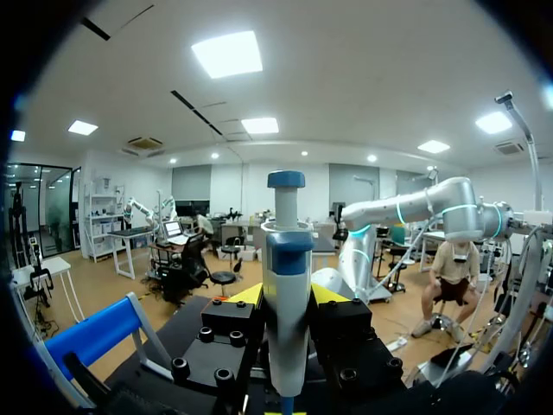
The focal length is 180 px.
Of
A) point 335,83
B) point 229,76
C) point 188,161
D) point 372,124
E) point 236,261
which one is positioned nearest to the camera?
point 229,76

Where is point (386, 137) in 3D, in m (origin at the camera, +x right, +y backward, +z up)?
(2.047, -3.071, 1.597)

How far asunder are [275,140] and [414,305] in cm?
390.1

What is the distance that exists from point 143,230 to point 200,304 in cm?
289.5

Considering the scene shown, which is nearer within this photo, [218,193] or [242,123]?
[242,123]

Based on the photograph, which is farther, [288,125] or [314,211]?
[314,211]

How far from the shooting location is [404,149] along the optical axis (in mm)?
3477

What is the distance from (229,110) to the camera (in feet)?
7.626

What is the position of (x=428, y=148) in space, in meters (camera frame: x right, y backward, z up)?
(3.199, -2.987, 1.536)

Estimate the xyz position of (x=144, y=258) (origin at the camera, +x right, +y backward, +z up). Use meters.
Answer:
(-3.128, -3.114, -0.939)

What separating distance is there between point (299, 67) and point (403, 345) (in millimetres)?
2895

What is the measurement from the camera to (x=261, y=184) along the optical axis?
16.965ft

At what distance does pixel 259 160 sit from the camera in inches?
202.12

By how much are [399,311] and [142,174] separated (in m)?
6.503

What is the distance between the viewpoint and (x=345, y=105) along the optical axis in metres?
2.177

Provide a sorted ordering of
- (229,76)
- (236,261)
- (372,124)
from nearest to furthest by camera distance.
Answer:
(229,76)
(372,124)
(236,261)

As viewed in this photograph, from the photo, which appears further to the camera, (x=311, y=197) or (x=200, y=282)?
(x=311, y=197)

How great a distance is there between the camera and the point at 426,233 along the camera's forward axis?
8.651ft

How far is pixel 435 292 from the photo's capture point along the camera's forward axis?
3.830 feet

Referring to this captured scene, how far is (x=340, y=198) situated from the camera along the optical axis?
5.255 meters

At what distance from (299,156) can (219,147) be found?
2.096m

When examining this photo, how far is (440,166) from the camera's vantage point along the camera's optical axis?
152.07 inches

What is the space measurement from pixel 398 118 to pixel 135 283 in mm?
4893
